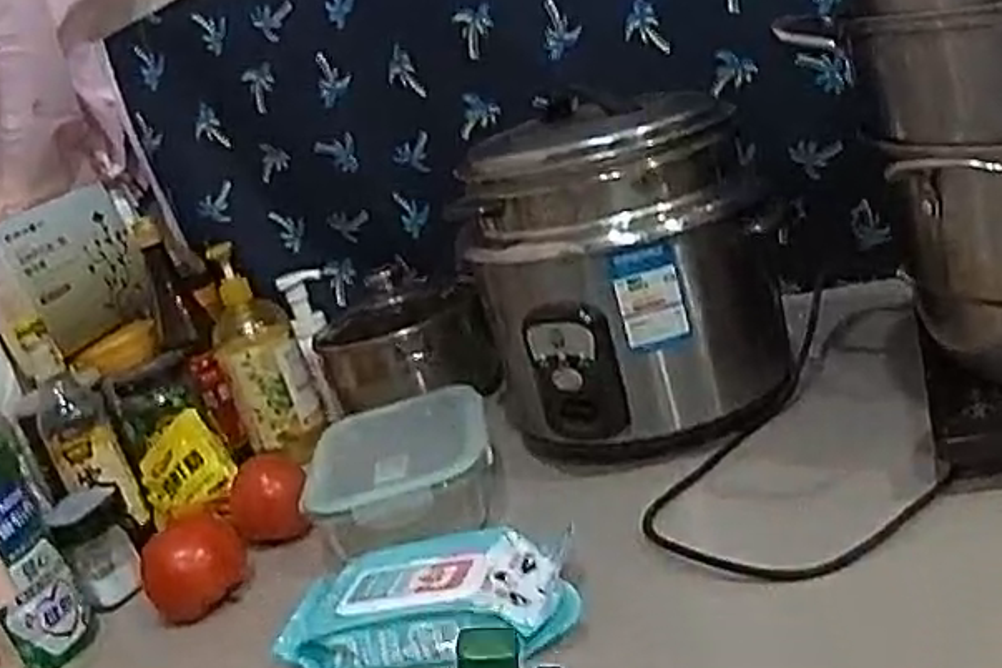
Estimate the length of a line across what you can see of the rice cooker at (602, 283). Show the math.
True size ≈ 23.3 cm
Opposite edges: (487, 311), (773, 242)
Apparent size = √((773 − 487)² + (311 − 242)²) = 294 px
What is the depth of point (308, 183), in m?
1.150
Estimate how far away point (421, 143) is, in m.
1.079
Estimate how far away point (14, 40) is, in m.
0.957
